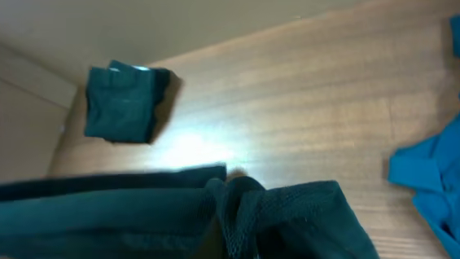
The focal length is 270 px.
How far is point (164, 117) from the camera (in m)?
0.805
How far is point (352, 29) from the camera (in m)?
0.656
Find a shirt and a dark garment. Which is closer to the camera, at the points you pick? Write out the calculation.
Shirt: pixel (453, 166), depth ≈ 42.6 cm
Dark garment: pixel (126, 88), depth ≈ 81.3 cm
Depths: 42.6 < 81.3
Closer to the camera: shirt
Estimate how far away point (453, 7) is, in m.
0.574
